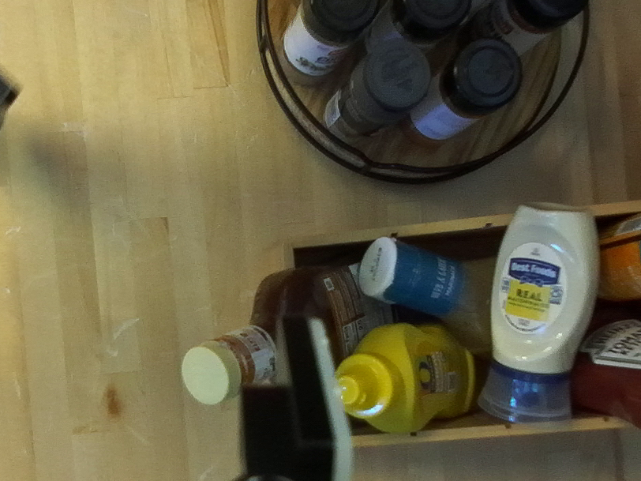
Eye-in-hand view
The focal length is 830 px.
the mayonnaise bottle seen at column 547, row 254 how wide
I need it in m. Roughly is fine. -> Approximately 0.06 meters.
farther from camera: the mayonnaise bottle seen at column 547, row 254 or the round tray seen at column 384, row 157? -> The round tray.
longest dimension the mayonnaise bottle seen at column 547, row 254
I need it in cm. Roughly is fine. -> Approximately 14 centimeters.
